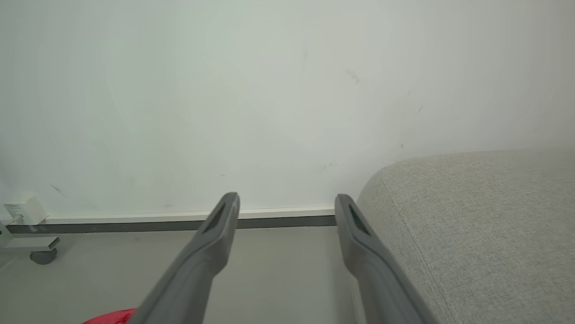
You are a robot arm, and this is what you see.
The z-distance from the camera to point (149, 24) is 21.0in.
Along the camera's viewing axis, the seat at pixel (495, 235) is 8.5in out.
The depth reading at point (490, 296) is 6.9in.
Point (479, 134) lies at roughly 23.4in from the camera.
